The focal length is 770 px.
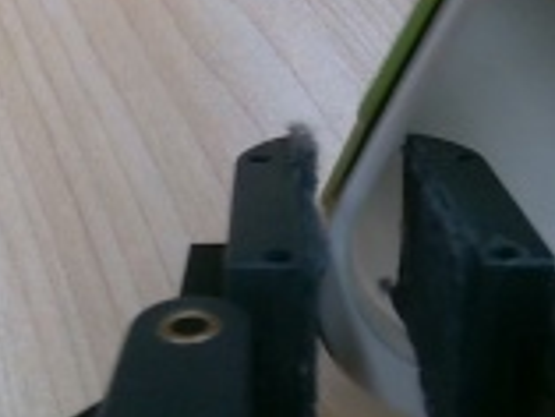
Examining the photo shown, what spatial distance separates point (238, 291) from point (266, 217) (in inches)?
0.44

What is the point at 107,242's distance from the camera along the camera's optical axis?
0.533 ft

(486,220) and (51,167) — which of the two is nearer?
(486,220)

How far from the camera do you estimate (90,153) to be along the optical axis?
0.17 metres

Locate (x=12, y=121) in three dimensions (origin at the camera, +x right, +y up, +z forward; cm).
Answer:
(-5.8, 1.9, 16.9)

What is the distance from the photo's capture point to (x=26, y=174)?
165 millimetres

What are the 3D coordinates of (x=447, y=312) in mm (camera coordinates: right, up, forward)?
(17, -11, 80)

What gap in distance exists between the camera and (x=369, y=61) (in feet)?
0.64

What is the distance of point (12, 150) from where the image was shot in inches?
6.55

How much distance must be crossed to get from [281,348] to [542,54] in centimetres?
14.9

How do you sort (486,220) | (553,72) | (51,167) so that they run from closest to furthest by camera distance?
1. (486,220)
2. (51,167)
3. (553,72)

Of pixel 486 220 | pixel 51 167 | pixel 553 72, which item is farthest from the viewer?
pixel 553 72

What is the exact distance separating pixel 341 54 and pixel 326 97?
0.045 feet

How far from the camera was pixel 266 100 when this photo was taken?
183 mm

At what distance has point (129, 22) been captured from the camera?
18.5 cm

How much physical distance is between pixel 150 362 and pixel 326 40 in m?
0.14

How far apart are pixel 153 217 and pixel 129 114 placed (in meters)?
0.03

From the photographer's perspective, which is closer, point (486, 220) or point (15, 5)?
point (486, 220)

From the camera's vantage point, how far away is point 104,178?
0.551 ft

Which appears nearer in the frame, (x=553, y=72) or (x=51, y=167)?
(x=51, y=167)

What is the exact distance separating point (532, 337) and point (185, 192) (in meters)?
0.11

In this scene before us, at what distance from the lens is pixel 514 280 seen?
73 millimetres

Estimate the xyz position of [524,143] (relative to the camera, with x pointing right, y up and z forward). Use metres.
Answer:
(0.060, 0.016, 0.185)
